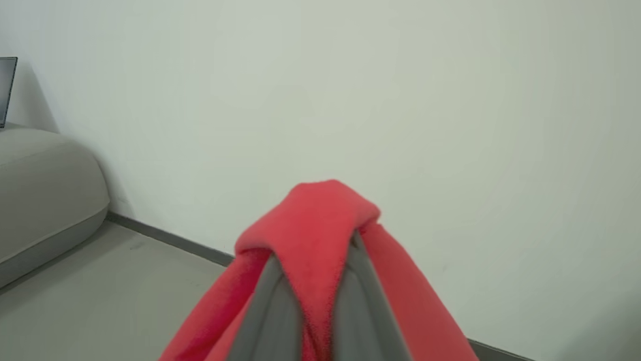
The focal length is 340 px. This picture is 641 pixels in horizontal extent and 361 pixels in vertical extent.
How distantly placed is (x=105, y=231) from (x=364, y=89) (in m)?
1.042

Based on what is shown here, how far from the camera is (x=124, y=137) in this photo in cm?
90.9

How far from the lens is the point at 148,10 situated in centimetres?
68.2

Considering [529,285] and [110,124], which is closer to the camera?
[529,285]

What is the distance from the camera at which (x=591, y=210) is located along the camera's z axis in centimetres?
45.4

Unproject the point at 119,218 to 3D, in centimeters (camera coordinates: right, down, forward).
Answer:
(-68.5, 13.0, 111.0)

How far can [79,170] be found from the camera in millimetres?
929

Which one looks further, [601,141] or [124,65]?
[124,65]

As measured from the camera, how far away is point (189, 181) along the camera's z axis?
0.847m

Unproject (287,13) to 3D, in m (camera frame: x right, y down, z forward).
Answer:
(-0.051, -0.272, 0.547)

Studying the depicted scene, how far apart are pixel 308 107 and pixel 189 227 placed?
0.549 metres

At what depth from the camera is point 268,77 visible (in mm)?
614

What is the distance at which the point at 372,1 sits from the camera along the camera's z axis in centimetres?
48.1

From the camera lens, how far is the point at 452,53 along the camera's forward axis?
1.509 ft

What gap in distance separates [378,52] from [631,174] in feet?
1.169

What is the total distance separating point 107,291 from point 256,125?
0.615 m

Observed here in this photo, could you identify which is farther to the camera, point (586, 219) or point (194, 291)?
point (194, 291)
